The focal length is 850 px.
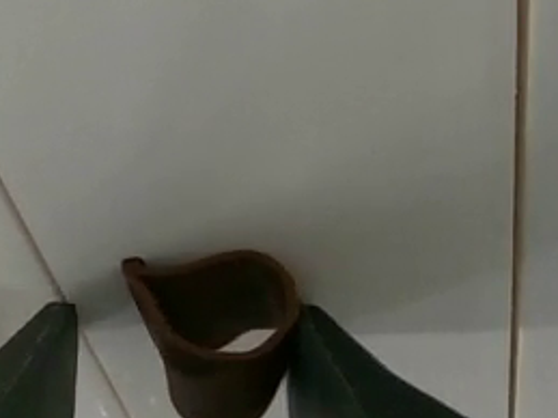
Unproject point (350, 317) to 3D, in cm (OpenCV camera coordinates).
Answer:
(1.2, 1.9, 15.3)

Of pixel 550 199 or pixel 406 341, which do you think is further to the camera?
pixel 406 341

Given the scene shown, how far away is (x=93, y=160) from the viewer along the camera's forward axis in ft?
0.417

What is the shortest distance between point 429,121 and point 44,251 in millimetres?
66

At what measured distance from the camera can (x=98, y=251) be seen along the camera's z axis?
14.1 cm

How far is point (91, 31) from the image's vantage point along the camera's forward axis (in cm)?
11.2

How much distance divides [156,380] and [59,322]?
1.71 inches

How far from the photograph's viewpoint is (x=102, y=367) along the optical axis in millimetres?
164

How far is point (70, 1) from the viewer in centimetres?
10.8

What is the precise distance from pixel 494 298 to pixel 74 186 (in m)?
0.075

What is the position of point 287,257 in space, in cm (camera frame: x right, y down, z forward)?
(0.1, 0.8, 14.2)

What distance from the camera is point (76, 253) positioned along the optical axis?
141 mm

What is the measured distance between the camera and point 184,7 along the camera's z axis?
0.360 ft

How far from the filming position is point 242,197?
0.133 metres

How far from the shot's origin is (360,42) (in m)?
0.114

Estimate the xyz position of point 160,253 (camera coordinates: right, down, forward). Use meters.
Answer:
(-0.020, 0.007, 0.141)

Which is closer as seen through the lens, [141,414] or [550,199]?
[550,199]

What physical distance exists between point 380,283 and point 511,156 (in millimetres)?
33

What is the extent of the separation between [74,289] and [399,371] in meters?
0.064

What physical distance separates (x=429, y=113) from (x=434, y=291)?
39mm
